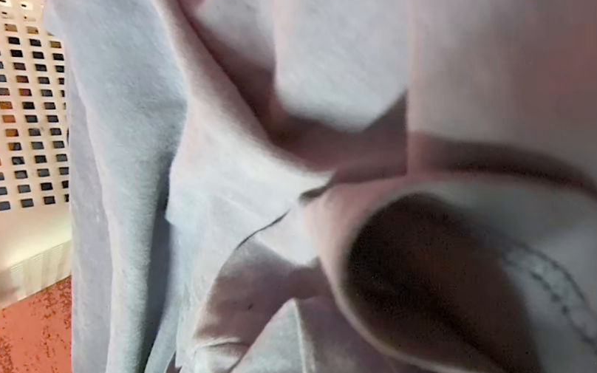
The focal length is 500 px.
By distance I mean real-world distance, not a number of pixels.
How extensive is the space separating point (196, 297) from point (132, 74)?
0.267 ft

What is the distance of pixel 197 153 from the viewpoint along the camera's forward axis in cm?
16.4

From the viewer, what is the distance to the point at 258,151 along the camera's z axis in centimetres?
12.6

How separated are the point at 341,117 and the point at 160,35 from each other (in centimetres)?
7.9

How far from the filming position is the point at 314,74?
0.369 ft

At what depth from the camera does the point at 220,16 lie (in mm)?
140

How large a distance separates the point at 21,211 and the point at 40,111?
0.263ft

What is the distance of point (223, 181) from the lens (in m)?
0.16

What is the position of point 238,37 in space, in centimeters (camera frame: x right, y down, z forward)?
(-1.4, -3.6, 13.8)

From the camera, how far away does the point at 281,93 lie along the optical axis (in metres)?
0.12

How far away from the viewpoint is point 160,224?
0.735ft

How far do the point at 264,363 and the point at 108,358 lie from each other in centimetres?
17.4

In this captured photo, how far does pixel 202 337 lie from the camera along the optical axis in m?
0.16

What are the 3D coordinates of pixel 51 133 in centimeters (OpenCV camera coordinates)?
(-18.8, -4.1, 47.6)

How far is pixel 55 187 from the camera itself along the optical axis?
0.46 meters

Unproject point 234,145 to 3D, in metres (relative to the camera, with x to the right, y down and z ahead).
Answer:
(-0.014, -0.010, 0.134)

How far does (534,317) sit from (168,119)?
0.14 metres

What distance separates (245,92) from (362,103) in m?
0.04
